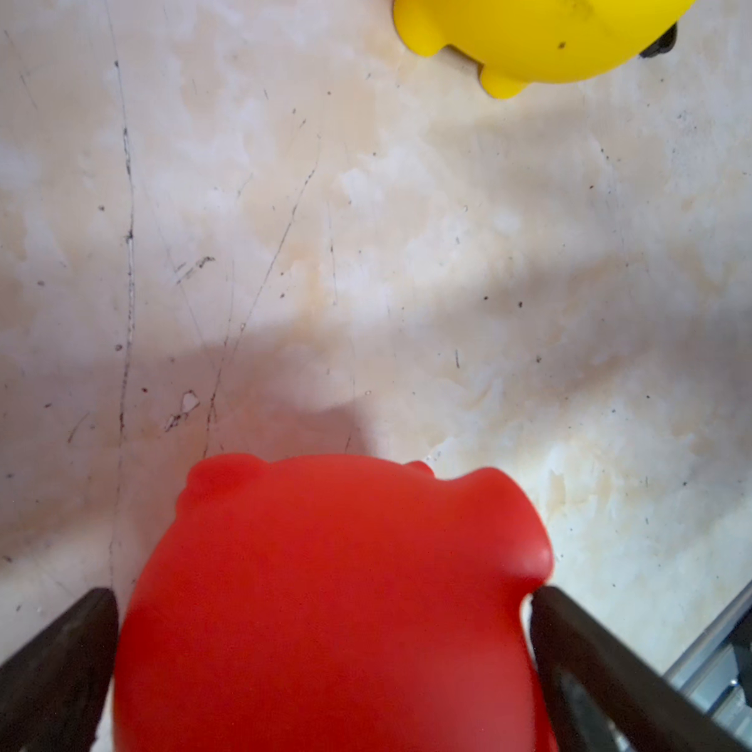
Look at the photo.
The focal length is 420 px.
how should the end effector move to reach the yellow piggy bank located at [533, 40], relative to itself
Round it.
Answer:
right by 3 inches, up by 5 inches and forward by 5 inches
